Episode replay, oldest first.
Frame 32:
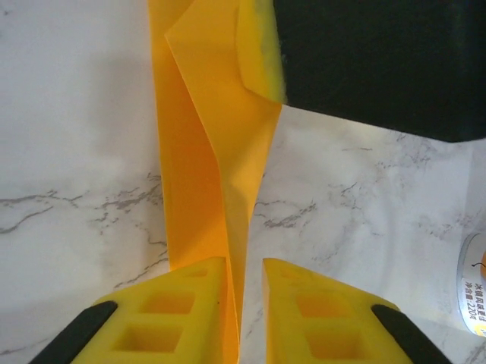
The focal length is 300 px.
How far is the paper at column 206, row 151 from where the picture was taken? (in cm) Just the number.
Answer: 9.8
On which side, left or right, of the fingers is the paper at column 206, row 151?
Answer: left
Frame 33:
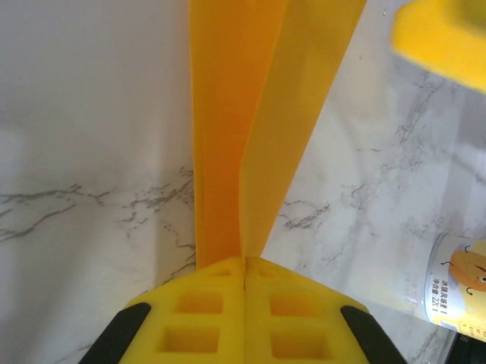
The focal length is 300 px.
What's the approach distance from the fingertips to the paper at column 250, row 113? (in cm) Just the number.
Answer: 2.1
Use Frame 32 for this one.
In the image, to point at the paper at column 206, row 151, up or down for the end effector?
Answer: up
